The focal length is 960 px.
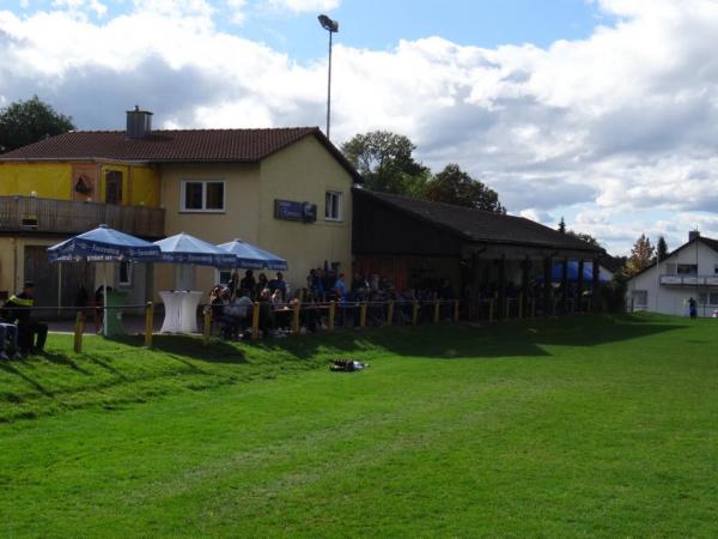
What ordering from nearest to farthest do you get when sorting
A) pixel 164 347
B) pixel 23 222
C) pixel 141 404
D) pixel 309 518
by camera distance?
pixel 309 518 < pixel 141 404 < pixel 164 347 < pixel 23 222

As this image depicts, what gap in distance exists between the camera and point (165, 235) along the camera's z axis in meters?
32.1

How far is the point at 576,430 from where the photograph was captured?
1332cm

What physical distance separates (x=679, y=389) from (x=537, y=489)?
941 centimetres

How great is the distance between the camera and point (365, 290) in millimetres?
28891

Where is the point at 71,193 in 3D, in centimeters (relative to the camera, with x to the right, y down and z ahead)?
(-938, -248, 3123)

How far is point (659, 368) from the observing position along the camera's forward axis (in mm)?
22484

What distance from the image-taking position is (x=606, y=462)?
36.8 ft

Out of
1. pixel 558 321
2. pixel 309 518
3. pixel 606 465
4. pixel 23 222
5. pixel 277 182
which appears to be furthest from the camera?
pixel 558 321

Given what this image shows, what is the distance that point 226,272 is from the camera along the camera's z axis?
1236 inches

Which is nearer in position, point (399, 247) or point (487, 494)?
point (487, 494)

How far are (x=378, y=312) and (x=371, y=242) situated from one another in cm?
820

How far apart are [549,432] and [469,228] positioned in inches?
935

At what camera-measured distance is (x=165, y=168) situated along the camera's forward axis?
3222 centimetres

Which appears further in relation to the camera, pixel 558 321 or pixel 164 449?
pixel 558 321

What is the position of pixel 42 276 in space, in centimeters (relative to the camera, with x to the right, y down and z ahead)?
(-885, 18, 2678)

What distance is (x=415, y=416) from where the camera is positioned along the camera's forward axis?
14375 millimetres

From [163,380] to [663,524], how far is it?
10.4m

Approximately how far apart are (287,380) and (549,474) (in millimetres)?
8886

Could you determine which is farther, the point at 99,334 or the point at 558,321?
the point at 558,321

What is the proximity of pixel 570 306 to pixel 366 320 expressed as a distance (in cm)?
1985

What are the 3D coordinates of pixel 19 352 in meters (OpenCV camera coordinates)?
(-5.78, 1.42, 16.31)

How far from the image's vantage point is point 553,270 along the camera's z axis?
174 feet
